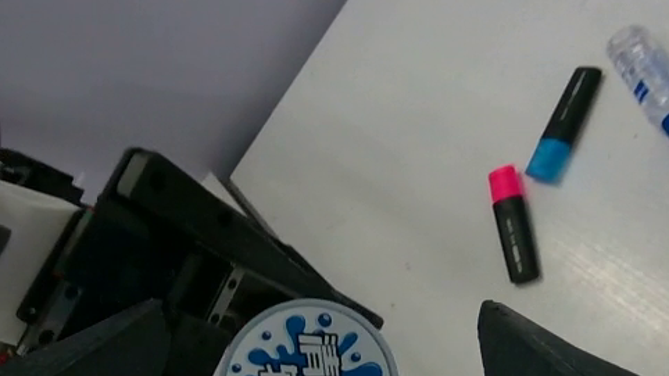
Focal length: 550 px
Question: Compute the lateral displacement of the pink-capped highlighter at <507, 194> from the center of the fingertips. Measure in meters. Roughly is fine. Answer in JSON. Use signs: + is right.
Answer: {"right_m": 0.14}

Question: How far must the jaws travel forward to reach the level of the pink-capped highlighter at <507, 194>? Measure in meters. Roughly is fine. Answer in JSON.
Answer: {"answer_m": 0.25}

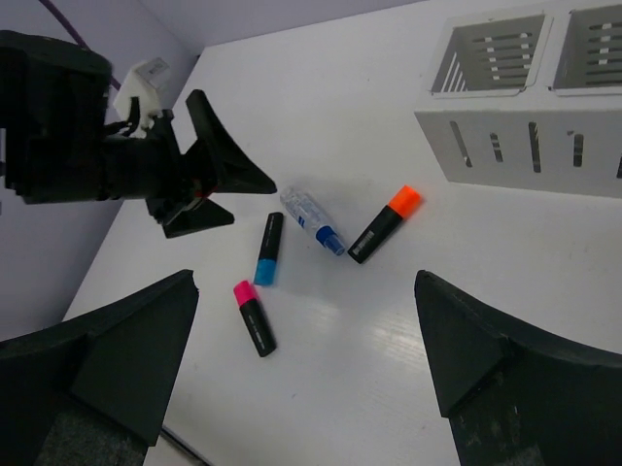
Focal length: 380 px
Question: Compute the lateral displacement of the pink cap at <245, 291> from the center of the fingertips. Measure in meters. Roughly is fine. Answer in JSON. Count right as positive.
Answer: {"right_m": -0.09}

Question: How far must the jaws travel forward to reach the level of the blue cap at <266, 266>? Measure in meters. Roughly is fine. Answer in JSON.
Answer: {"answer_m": 0.20}

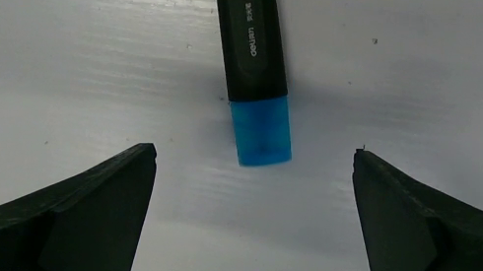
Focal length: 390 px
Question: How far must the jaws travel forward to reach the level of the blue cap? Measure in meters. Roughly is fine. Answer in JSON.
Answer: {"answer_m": 0.03}

